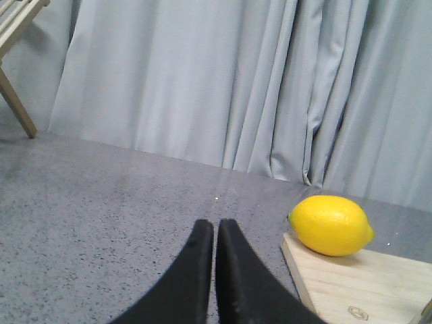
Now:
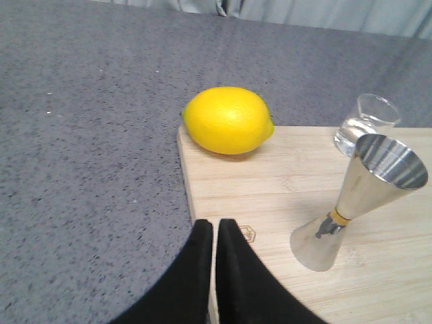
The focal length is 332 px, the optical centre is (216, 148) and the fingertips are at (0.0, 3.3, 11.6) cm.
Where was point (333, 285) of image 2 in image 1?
out of view
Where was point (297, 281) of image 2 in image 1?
out of view
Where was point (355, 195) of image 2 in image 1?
out of view
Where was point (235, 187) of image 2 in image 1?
[341, 280]
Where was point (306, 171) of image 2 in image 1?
[410, 287]
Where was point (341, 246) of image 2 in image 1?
out of view
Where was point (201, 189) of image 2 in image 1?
[309, 273]
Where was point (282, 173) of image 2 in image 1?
[386, 283]
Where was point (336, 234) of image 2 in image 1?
out of view
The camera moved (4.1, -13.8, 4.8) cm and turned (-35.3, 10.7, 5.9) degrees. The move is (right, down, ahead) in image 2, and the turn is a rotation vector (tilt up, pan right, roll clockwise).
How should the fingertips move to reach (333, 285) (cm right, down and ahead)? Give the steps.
In image 1: out of view, so can't triangulate
Estimated depth ≈ 26.9 cm
Right of the camera ≈ 9.4 cm
Down from the camera ≈ 10.9 cm
Offset = (right, down, depth) - fingertips = (9.4, 10.9, 26.9) - (0.0, 3.3, 11.6) = (9.4, 7.6, 15.3) cm
If I closed now, would that point be between the fingertips? no
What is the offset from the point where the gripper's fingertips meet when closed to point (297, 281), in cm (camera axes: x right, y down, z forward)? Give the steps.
In image 1: out of view, so can't triangulate
Estimated depth ≈ 26.1 cm
Right of the camera = (x - centre x) · depth / focal length = (297 - 216) · 26.1 / 332 = 6.4 cm
Down from the camera = (y - centre y) · depth / focal length = (281 - 148) · 26.1 / 332 = 10.5 cm
Offset = (right, down, depth) - fingertips = (6.4, 10.5, 26.1) - (0.0, 3.3, 11.6) = (6.4, 7.2, 14.5) cm
If I closed now, would that point be between the fingertips? no
